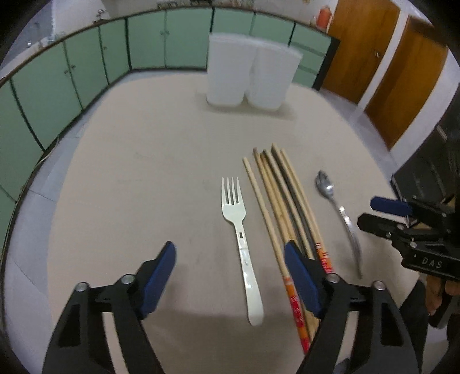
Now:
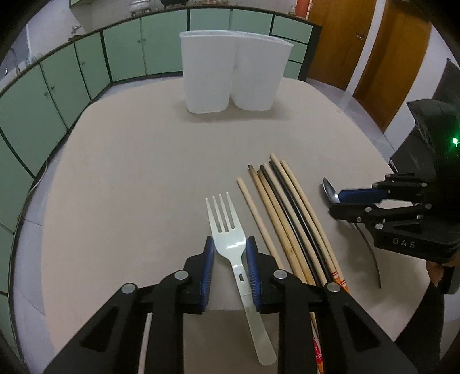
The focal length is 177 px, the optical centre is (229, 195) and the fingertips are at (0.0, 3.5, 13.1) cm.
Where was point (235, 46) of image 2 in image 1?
[254, 53]
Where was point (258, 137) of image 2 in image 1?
[264, 130]
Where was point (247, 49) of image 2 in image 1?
[264, 57]
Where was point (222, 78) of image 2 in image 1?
[238, 77]
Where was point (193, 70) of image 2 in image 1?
[216, 68]
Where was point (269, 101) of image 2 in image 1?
[277, 102]
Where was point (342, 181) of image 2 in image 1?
[333, 177]
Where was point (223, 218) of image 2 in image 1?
[231, 195]
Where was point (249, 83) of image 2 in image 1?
[261, 84]
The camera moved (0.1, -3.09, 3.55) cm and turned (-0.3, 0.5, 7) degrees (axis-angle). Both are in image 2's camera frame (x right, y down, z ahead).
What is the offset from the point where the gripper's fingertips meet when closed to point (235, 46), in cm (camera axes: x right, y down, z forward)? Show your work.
In image 1: (254, 53)
Lens distortion: too large to triangulate
Depth by eye: about 15.5 cm
Right of the camera: about 0.7 cm
Down from the camera: about -18.0 cm
Offset = (right, down, depth) - fingertips = (0.7, -18.0, 15.5) - (0.0, 3.5, 13.1) = (0.7, -21.5, 2.4) cm
Would the fingertips close on that exact spot? no
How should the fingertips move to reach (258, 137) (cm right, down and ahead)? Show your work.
In image 1: (264, 130)
Lens distortion: too large to triangulate
Depth by eye: about 22.1 cm
Right of the camera: about 3.8 cm
Down from the camera: about -7.6 cm
Offset = (right, down, depth) - fingertips = (3.8, -7.6, 22.1) - (0.0, 3.5, 13.1) = (3.8, -11.1, 9.0) cm
Would the fingertips close on that exact spot? no
